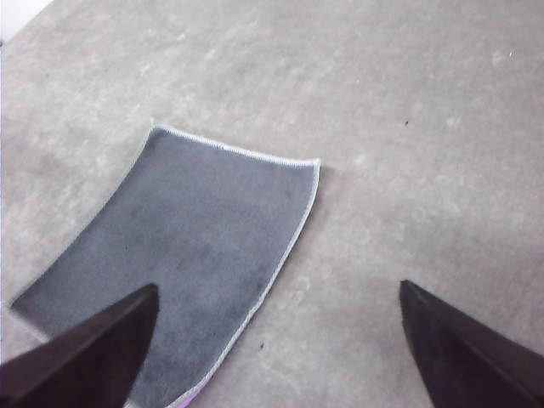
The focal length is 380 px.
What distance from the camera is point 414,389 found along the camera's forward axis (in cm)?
24.8

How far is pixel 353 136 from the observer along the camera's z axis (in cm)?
37.6

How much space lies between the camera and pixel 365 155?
0.360m

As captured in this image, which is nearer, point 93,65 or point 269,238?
point 269,238

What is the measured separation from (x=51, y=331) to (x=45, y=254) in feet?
0.314

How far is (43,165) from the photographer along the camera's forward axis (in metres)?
0.499

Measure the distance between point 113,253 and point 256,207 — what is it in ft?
0.494

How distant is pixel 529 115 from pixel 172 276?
0.342m

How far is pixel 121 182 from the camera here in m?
0.436

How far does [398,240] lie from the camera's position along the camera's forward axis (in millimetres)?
306

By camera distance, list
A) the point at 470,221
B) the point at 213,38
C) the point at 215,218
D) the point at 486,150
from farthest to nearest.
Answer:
1. the point at 213,38
2. the point at 215,218
3. the point at 486,150
4. the point at 470,221

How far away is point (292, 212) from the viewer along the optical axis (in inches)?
13.72

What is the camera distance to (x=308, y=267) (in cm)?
31.5

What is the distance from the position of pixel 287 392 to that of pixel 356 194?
0.553 feet

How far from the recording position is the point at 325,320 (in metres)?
0.288

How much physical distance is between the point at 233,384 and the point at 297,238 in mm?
123

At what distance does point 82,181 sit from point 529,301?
17.97 inches

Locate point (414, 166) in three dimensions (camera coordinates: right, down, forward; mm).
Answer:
(118, -32, 338)

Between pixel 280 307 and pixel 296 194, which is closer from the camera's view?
pixel 280 307

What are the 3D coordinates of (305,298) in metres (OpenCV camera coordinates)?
(0.021, 0.075, 0.301)

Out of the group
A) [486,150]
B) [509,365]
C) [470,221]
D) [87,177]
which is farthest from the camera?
[87,177]

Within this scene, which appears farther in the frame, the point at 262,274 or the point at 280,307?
the point at 262,274

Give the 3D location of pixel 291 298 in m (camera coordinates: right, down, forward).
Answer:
(0.010, 0.076, 0.305)
